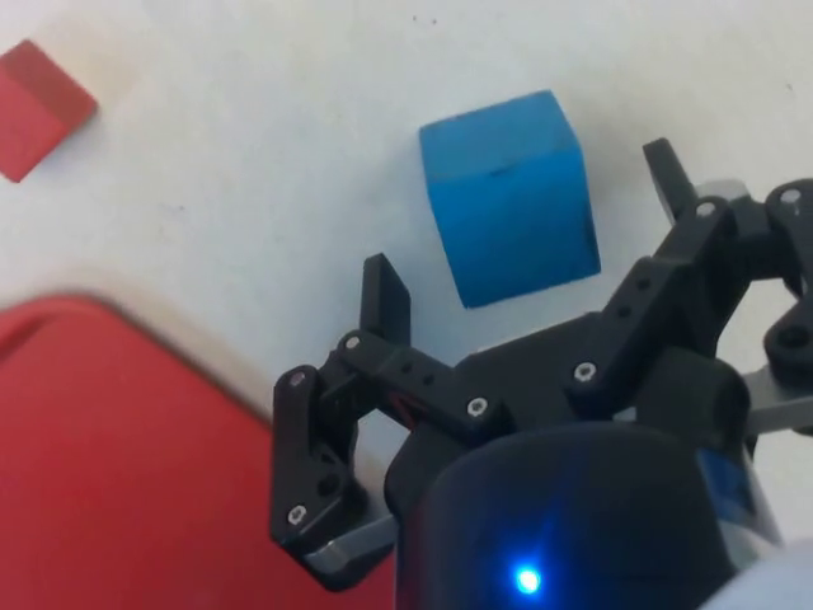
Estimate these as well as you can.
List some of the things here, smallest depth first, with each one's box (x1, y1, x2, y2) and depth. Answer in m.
- blue cube: [419, 92, 601, 308], 0.235 m
- red cube: [0, 41, 97, 182], 0.245 m
- red tray: [0, 297, 394, 610], 0.371 m

